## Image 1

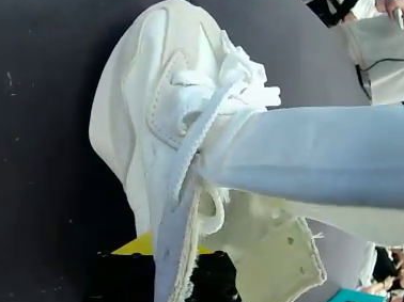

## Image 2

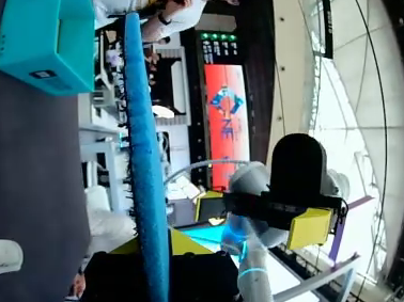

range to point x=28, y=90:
0.422 meters
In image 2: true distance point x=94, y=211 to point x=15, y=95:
0.903 meters
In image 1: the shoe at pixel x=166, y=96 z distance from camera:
0.099 meters
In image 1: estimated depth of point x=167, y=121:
0.094 meters
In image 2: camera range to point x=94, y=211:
1.113 meters
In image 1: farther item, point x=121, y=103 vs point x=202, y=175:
point x=121, y=103
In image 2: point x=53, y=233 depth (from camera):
0.522 meters
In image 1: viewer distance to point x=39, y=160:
0.117 meters
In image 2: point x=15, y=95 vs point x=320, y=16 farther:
point x=320, y=16
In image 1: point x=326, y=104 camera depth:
0.358 meters
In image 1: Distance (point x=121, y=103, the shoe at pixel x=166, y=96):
0.029 meters
